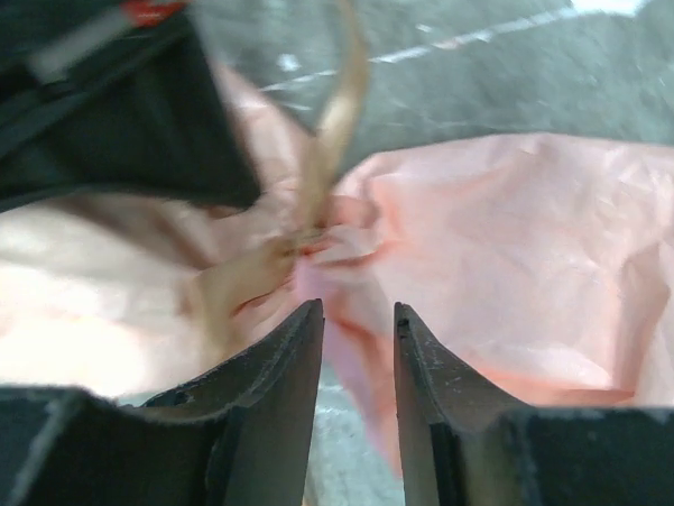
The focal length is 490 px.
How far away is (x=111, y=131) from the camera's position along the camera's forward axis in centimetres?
15.2

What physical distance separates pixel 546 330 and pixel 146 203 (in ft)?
0.483

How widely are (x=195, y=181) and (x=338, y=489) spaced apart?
15.8 centimetres

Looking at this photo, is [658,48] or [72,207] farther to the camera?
[658,48]

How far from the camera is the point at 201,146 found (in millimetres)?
180

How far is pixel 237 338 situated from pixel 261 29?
137 mm

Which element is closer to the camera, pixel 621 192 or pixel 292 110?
pixel 621 192

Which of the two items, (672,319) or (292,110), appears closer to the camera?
(672,319)

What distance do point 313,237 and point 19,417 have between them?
0.162 meters

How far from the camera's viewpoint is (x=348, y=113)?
21.2 centimetres

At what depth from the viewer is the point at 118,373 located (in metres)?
0.196

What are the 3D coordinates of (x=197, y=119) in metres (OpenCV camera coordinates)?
(-0.049, -0.047, 0.176)

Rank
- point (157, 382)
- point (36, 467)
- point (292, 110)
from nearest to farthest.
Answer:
point (36, 467) → point (157, 382) → point (292, 110)

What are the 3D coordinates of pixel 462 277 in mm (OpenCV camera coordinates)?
(47, 9, 176)

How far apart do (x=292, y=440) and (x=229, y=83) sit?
15.9cm

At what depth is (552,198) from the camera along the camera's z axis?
0.545 feet

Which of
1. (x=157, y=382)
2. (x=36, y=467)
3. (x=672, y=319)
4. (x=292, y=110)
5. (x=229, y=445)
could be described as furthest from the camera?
(x=292, y=110)

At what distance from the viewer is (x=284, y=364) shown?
96mm

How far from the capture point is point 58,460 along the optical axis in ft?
0.114

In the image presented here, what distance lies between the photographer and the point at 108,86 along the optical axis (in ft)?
0.467

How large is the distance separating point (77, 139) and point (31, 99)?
0.019m

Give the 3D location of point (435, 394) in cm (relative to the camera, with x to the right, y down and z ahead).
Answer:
(1.6, 2.3, 7.8)

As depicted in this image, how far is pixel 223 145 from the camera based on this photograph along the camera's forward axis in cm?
18.7
